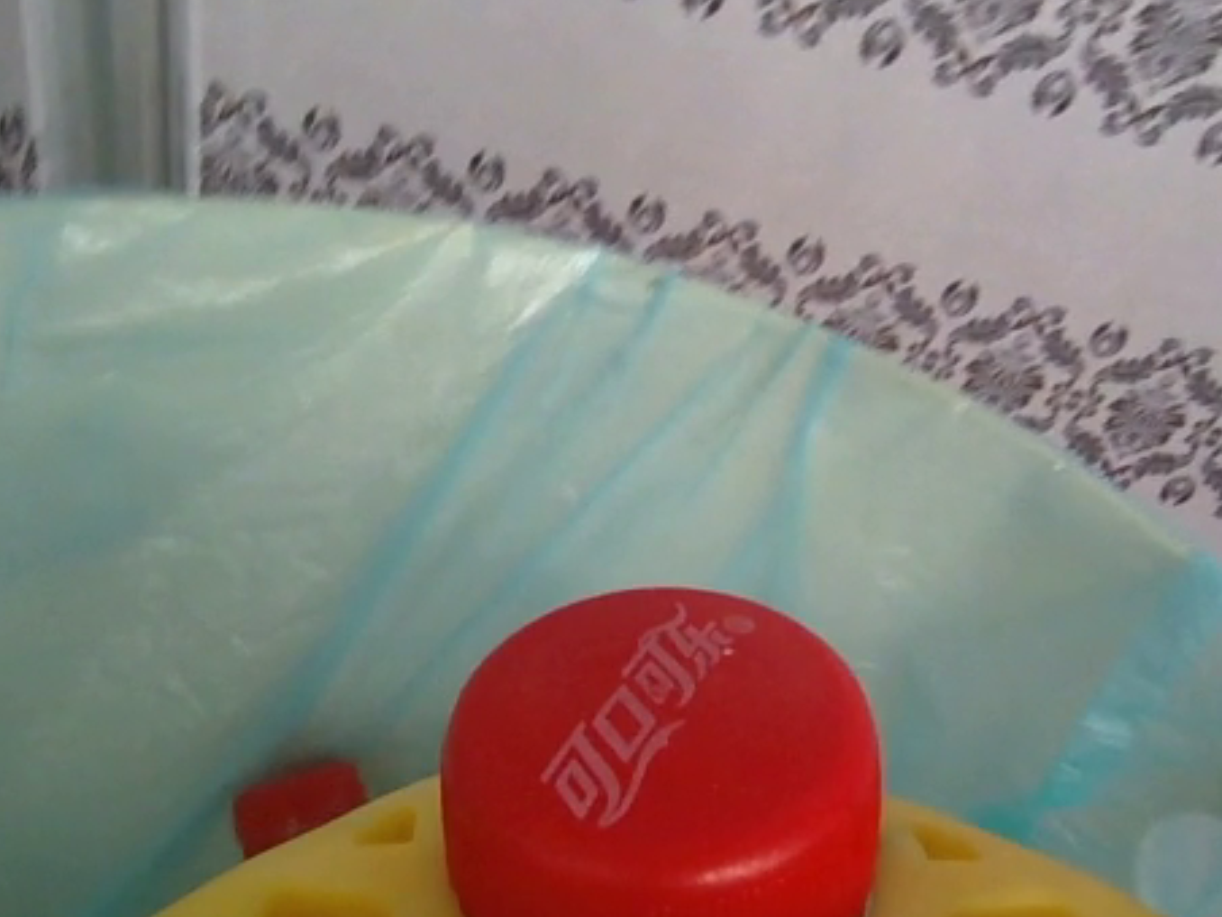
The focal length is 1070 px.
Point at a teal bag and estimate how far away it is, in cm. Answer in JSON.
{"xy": [139, 572], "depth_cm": 19.5}
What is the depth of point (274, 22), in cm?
35.6
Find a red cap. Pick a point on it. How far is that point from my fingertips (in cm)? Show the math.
Where the fingertips would meet: at (666, 857), depth ~ 9.4 cm
Red cap: at (663, 815), depth ~ 6.5 cm
Ahead = object depth - fingertip depth = 6.5 - 9.4 = -2.9 cm
Right of the fingertips ~ 0.0 cm
Down from the fingertips ~ -1.3 cm
Straight-line distance = sqrt(ahead**2 + right**2 + down**2) = sqrt((-2.9)**2 + 0.0**2 + (-1.3)**2) = 3.2 cm
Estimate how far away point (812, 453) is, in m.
0.203
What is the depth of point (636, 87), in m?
0.360
